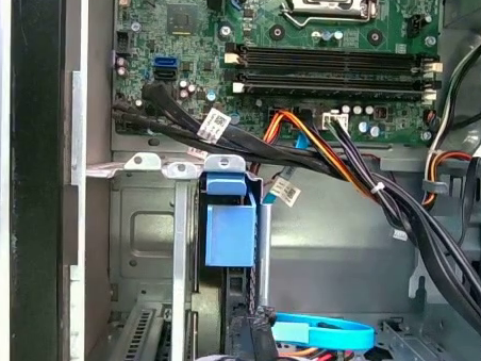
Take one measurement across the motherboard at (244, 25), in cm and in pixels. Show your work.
Real span ≈ 24.7 cm
Edges: (114, 24), (438, 27)
Span in the image = √((438 - 114)² + (27 - 24)²) = 324 px
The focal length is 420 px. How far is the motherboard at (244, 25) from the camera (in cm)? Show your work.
Distance from the camera = focal length × real span / span in the image = 420 × 24.7 / 324 = 32.0 cm
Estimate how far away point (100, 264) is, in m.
0.295
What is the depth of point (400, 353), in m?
0.299
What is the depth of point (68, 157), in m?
0.164
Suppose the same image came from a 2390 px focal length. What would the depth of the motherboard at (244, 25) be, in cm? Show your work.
Distance from the camera = focal length × real span / span in the image = 2390 × 24.7 / 324 = 182.2 cm
